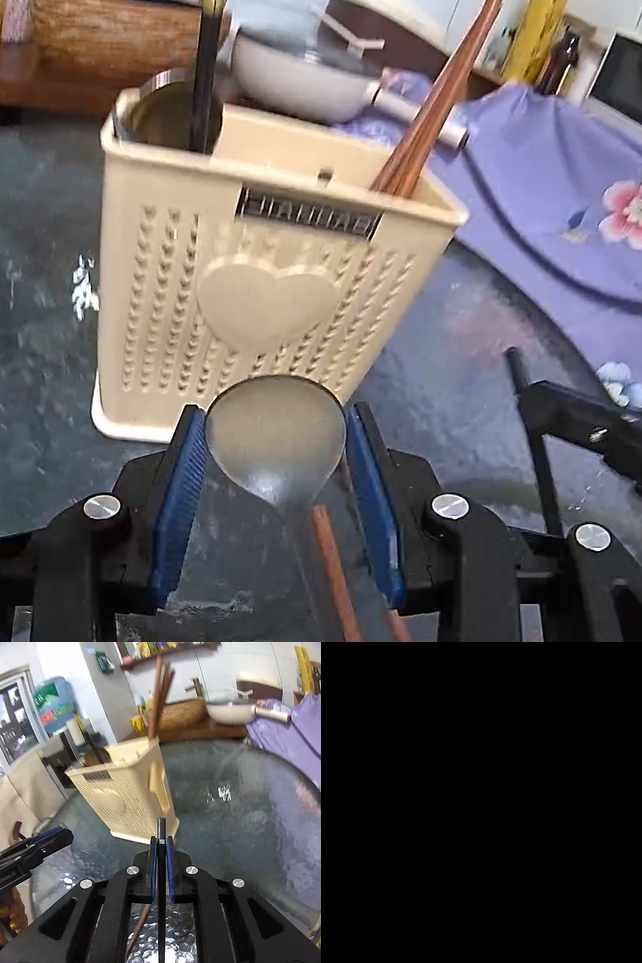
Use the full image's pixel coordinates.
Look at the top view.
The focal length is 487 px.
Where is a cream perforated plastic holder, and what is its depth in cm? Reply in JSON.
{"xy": [272, 284], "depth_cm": 18.5}
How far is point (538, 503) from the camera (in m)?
0.272
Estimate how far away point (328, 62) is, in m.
0.758
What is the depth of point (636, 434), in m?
0.118
